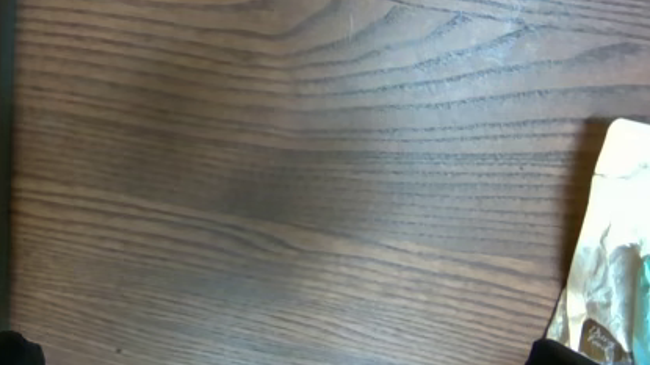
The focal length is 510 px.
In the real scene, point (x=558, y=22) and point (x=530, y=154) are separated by 6.6 cm, point to point.
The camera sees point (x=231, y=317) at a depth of 29.3 cm.
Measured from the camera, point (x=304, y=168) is 27.6 cm away.
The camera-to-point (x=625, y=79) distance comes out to 26.7 cm.
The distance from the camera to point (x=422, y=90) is 26.8 cm.
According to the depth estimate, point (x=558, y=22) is 26.2 cm from the camera.
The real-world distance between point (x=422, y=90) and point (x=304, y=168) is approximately 7.3 cm.
